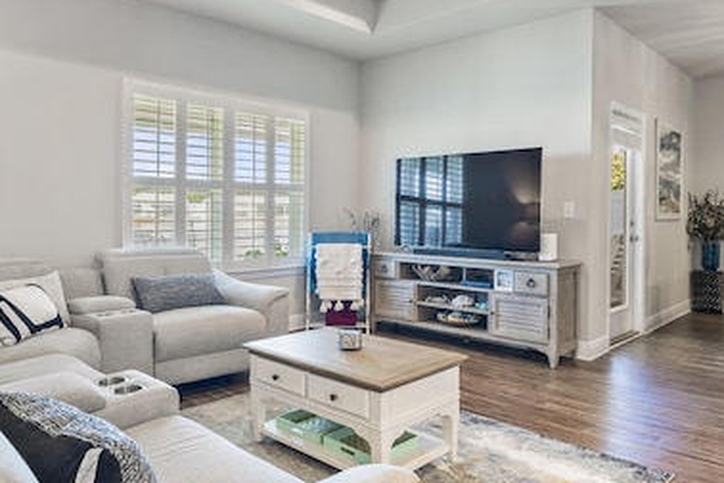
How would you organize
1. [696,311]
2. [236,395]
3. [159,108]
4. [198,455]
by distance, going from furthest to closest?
1. [696,311]
2. [159,108]
3. [236,395]
4. [198,455]

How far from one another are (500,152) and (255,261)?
2.42 m

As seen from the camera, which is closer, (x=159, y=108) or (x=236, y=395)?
(x=236, y=395)

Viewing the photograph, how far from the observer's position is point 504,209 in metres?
4.73

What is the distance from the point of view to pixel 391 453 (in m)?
2.45

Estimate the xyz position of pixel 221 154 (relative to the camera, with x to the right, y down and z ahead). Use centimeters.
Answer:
(-127, -79, 488)

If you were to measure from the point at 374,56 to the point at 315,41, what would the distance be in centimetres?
85

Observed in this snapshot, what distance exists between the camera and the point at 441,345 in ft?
16.8

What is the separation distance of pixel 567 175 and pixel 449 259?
1211 millimetres

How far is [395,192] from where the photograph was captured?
18.9 feet

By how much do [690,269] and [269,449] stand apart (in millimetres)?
6152

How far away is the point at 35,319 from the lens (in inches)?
116

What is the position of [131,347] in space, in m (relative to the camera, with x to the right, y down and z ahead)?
(-1.36, 0.62, 3.21)

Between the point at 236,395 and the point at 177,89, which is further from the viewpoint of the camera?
the point at 177,89

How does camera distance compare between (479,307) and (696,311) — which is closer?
(479,307)

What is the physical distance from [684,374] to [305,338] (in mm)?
2972

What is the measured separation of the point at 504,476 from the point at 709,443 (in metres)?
1.25

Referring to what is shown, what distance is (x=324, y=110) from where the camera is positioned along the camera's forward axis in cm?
575

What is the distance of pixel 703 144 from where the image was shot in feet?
23.2

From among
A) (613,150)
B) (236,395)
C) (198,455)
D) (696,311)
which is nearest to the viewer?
(198,455)

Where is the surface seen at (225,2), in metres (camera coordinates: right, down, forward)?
(-1.09, -1.88, 4.24)

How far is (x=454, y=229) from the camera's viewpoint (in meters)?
5.06

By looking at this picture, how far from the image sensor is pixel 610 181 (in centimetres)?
486
